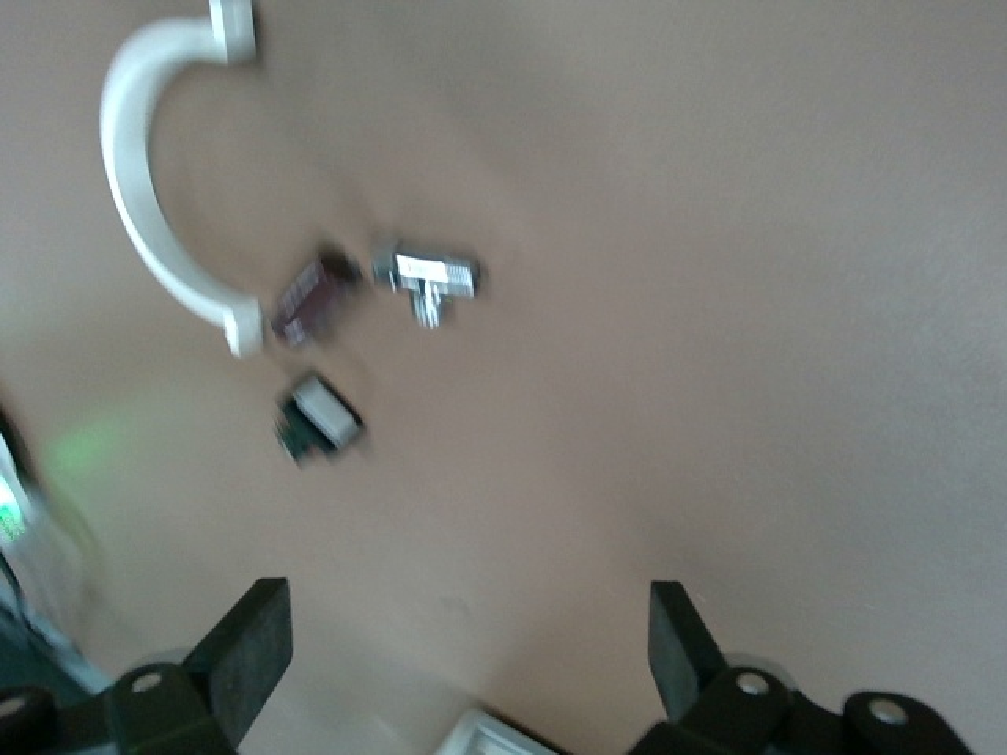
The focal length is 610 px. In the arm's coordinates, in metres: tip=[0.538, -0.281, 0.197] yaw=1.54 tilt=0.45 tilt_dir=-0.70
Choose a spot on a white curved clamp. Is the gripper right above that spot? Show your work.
White curved clamp: at (165, 46)
Spot straight below the gripper: (592, 346)
Error right in the image ≈ -0.229 m
Error up in the image ≈ 0.157 m
Image right, in the arm's axes = (cos(yaw), sin(yaw)) = (cos(1.54), sin(1.54)) = (0.031, 1.000)
Image up, in the arm's axes = (-sin(yaw), cos(yaw)) = (-1.000, 0.031)
Move = error right × image right + error up × image up = -0.229 × (0.031, 1.000) + 0.157 × (-1.000, 0.031) = (-0.164, -0.224) m
Goal = tip + move = (0.538, -0.281) + (-0.164, -0.224) = (0.374, -0.505) m
Distance to move = √((-0.164)² + (-0.224)²) = 0.278 m
Lined up (within 0.02 m)? 0.278 ≥ 0.02, so no
